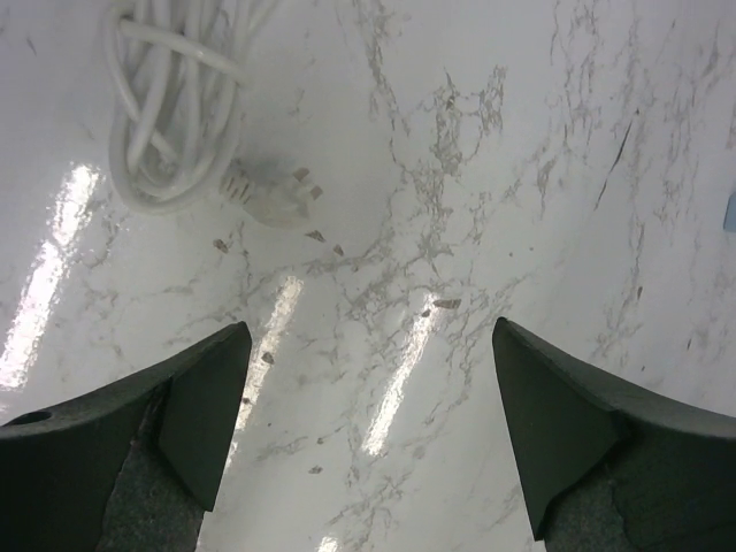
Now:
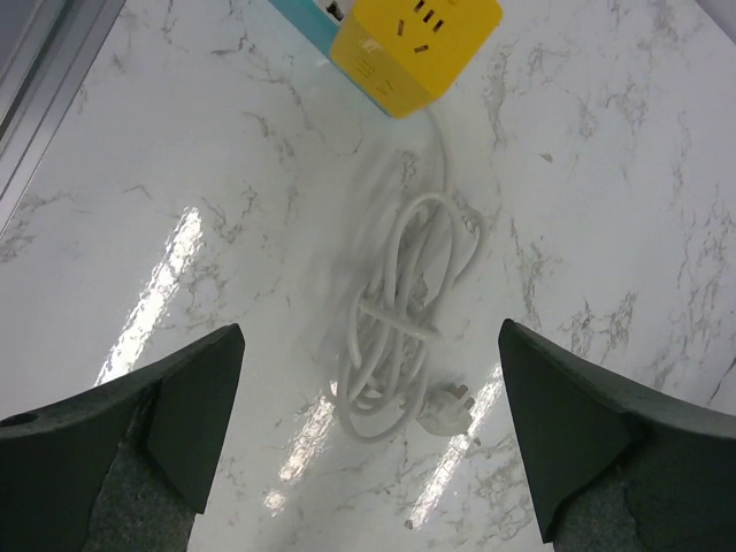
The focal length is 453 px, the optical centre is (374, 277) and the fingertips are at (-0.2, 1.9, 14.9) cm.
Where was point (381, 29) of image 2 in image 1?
out of view
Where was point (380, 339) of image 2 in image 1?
[157, 69]
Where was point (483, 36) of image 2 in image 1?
out of view
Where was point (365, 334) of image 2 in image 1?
[142, 78]
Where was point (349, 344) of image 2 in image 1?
[116, 88]
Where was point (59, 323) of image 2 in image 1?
out of view
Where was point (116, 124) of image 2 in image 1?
out of view
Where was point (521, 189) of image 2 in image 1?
out of view
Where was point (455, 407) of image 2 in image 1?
[290, 184]
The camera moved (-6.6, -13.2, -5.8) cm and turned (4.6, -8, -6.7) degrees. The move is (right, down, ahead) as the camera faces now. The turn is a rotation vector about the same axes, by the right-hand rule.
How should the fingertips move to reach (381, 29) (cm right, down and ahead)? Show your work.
In image 1: out of view, so can't triangulate
Estimated depth: about 21.0 cm
Right of the camera: about 0.3 cm
Down from the camera: about -11.7 cm
From the fingertips = (right, down, depth) - fingertips = (0.3, -11.7, 21.0) - (-0.2, 1.9, 14.9) = (0.5, -13.6, 6.1) cm
Between the fingers? no
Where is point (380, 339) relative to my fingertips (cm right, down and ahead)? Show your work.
In image 1: (157, 69)
Lens distortion: small
Corrected for the turn = (157, 69) rotated by (-4.6, 8, 6.7) degrees = (257, 102)
Parallax in y = 102 - 339 = -237 px
Pixels from centre = 102 - 277 = -175 px
Depth = (focal length * move down - pixels from centre * move ahead) / parallax = (453 * (-13.2) - (-175) * (-5.8)) / (-237) = (-5979.6 - 1015) / (-237) = -6994.6 / (-237) = 29.5 cm
Right of the camera = (x - centre x) * depth / focal length = (380 - 374) * 29.5 / 453 = 0.4 cm
Down from the camera = (y - centre y) * depth / focal length = (339 - 277) * 29.5 / 453 = 4.0 cm
From the fingertips = (right, down, depth) - fingertips = (0.4, 4.0, 29.5) - (-0.2, 1.9, 14.9) = (0.6, 2.1, 14.6) cm
Between the fingers? no
